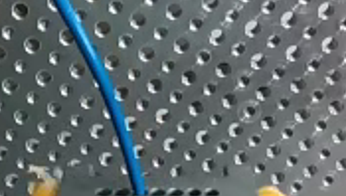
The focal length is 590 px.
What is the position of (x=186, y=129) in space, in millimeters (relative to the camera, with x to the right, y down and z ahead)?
(8, 19, 354)

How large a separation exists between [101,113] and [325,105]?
13.1cm

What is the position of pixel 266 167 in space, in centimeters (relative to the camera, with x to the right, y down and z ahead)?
(5.7, 4.3, 36.9)

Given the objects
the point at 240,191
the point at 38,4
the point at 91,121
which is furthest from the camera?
the point at 91,121

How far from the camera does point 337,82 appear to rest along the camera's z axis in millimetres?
347

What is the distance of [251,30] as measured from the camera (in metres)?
0.334

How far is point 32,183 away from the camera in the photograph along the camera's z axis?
1.185ft

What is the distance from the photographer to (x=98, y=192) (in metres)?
0.119

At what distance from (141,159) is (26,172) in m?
0.071

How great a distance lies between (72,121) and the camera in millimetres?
349

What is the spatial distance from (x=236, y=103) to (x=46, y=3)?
4.80 inches

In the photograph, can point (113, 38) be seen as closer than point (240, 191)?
No

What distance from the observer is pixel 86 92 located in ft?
1.113

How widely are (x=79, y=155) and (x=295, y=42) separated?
142mm

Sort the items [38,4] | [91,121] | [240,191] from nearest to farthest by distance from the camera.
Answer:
[240,191] → [38,4] → [91,121]

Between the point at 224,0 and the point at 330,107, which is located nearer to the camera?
the point at 224,0

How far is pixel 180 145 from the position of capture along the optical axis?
1.175ft

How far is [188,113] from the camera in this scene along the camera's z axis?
34.9cm

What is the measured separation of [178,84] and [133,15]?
0.048 meters

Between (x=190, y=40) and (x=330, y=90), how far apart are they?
0.289ft

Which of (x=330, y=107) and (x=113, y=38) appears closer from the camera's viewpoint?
(x=113, y=38)

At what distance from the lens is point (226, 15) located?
0.326 metres

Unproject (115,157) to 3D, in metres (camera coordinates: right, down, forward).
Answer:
(-0.035, 0.036, 0.359)
